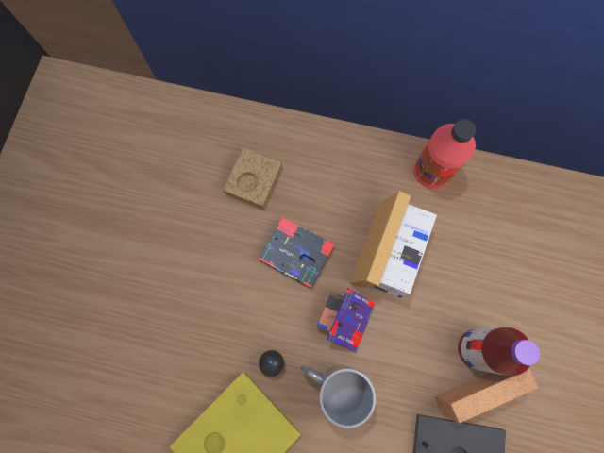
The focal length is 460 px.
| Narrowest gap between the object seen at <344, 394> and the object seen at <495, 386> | 106 millimetres |
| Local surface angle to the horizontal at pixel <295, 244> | 0° |
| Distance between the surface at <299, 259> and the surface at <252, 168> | 172 millimetres |
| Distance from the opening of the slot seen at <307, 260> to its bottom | 14 millimetres |
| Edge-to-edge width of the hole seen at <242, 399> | 15 millimetres |
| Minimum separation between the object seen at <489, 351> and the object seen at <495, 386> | 6 millimetres |
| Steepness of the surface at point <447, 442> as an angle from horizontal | 0° |
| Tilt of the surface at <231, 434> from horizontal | 0° |
